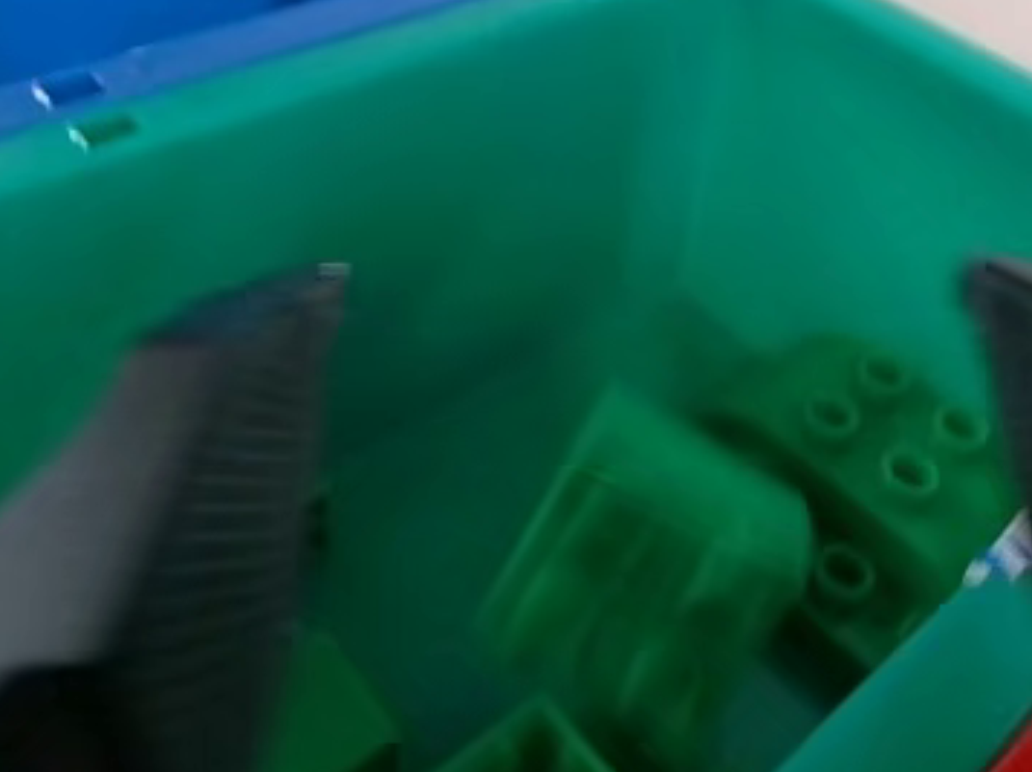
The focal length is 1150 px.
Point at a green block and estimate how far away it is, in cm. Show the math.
Pixel: (657, 568)
Edge pixels: (578, 703), (727, 452)
Apparent span = √((727 - 578)² + (703 - 452)²) = 292 px
True span ≈ 4.1 cm
Depth = focal length · true span / apparent span = 1150 · 4.1 / 292 = 16.1 cm
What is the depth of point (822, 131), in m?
0.205
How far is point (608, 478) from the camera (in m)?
0.165
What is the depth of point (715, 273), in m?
0.226
